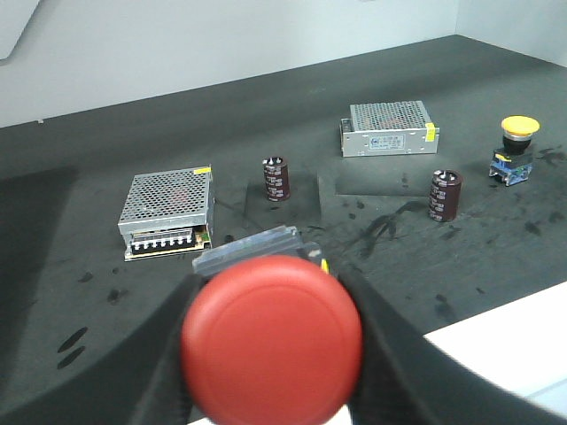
closer: the surface at (x=331, y=253) or the surface at (x=323, y=123)	The surface at (x=331, y=253).
the surface at (x=504, y=43) depth estimate	97.1 centimetres.
the surface at (x=323, y=123) ↔ the surface at (x=538, y=41) distance	51.0 centimetres.
viewer distance to the surface at (x=301, y=61)	100.5 centimetres.
estimated depth of the surface at (x=379, y=310)	9.3 centimetres.
the surface at (x=349, y=368) depth (from camera)	9.0 centimetres.
the surface at (x=538, y=41) depth from viewpoint	89.0 centimetres.
